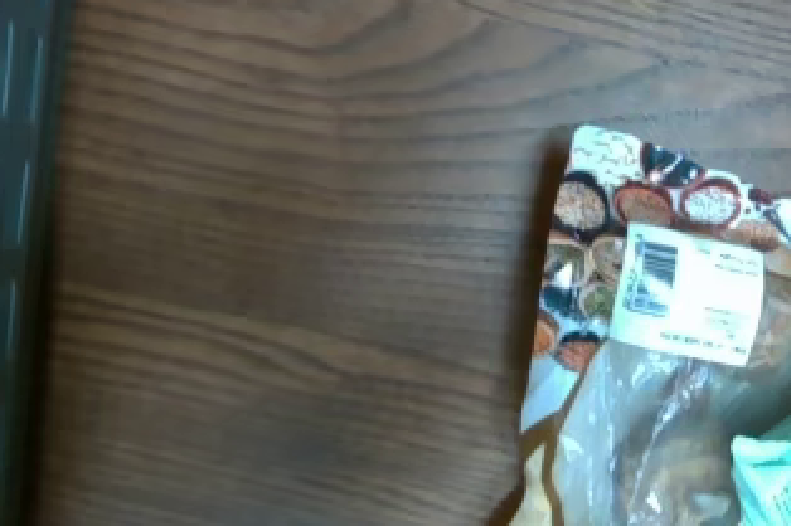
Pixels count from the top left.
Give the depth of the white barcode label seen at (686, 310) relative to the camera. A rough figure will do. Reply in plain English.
The camera is separated from the white barcode label seen at (686, 310) by 27 cm.
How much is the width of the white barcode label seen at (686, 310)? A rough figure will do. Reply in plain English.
The true width of the white barcode label seen at (686, 310) is 5 cm.
